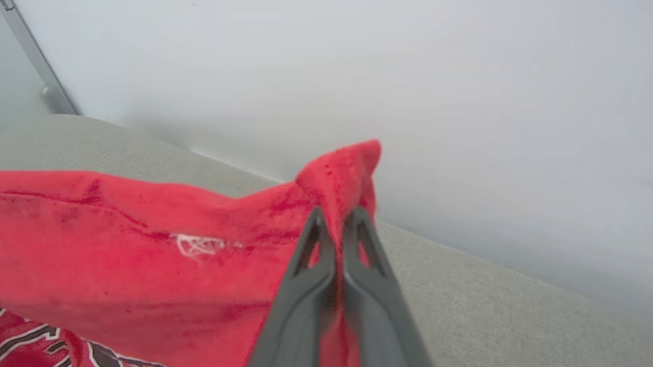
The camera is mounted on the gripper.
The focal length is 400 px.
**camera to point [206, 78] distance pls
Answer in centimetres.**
about 67.6 cm

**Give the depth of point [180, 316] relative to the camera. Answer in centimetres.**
about 16.4 cm

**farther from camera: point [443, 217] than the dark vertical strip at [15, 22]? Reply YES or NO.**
NO

